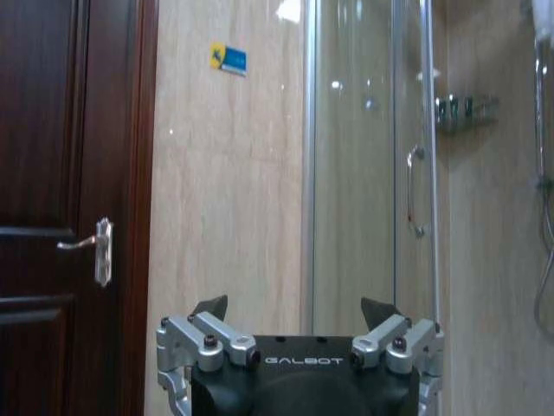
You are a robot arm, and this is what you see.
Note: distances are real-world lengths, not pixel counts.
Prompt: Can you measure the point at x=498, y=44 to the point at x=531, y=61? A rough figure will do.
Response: approximately 170 millimetres

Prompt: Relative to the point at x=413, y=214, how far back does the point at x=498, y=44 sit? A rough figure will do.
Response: approximately 621 millimetres

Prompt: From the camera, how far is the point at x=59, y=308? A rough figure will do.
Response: approximately 798 millimetres

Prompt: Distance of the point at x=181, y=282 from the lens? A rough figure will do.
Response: approximately 850 millimetres

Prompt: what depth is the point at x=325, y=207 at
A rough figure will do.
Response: approximately 1015 millimetres

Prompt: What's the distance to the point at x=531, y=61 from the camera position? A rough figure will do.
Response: approximately 1158 millimetres

